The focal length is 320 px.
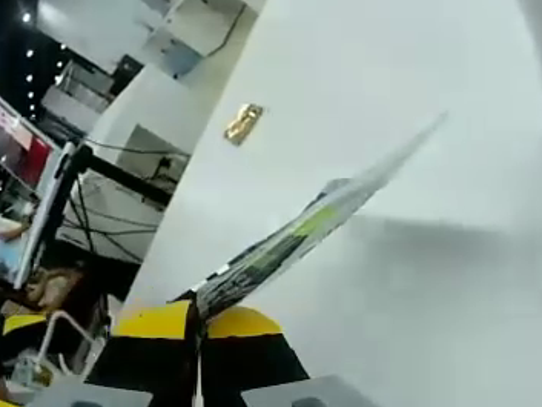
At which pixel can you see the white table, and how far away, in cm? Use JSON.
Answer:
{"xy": [424, 304], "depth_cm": 17.0}

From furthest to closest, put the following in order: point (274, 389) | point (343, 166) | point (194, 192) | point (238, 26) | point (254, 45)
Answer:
1. point (238, 26)
2. point (254, 45)
3. point (194, 192)
4. point (343, 166)
5. point (274, 389)

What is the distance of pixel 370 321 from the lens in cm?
19.1

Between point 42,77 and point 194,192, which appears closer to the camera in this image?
point 194,192

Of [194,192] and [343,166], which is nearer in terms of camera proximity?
[343,166]

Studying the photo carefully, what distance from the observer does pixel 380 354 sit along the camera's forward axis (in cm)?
17.5

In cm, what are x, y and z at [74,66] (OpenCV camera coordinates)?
(-315.5, -221.9, 424.8)

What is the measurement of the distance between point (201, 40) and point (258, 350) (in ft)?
12.43

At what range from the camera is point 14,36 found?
3199mm

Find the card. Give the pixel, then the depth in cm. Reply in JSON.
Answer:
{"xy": [241, 122], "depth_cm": 44.7}

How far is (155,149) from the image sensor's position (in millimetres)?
1986

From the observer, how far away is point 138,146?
1919 mm

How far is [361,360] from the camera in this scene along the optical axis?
0.18 m

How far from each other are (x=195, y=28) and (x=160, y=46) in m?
0.83

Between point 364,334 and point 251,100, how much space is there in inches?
14.40

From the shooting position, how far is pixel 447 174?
0.629 feet

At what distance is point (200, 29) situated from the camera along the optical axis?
10.560 feet

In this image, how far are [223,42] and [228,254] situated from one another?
364.5 centimetres

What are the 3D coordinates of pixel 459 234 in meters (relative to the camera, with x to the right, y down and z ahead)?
(0.114, 0.022, 0.171)

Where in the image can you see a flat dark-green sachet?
[309,228]
